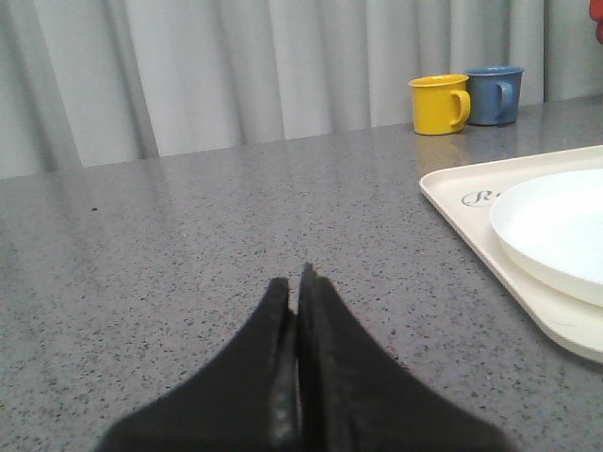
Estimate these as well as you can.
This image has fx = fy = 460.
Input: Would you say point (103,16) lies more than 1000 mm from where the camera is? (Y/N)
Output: N
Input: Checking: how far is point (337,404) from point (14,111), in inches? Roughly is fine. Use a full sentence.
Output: The Euclidean distance from point (337,404) to point (14,111) measures 30 in.
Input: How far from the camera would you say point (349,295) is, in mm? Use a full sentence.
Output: The z-distance from the camera to point (349,295) is 289 mm.
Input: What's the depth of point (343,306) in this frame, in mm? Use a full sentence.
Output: The estimated depth of point (343,306) from the camera is 101 mm.
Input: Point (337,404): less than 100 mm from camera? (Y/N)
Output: Y
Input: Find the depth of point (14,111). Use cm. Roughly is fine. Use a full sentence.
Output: Looking through the camera, point (14,111) is about 67 cm away.
